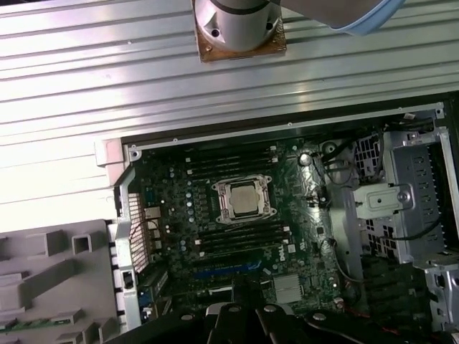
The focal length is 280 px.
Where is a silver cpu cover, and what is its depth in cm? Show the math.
Pixel: (242, 196)
Opposite edges: (219, 203), (268, 195)
Span in pixels = √((268 - 219)² + (203 - 195)²) = 50 px
Real span ≈ 8.3 cm
Depth = focal length × real span / span in pixels = 280 × 8.3 / 50 = 46.5 cm
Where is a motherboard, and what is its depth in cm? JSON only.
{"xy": [241, 211], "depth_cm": 47.5}
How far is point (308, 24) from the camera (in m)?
0.525
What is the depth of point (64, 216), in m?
0.501
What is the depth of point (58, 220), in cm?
50.0
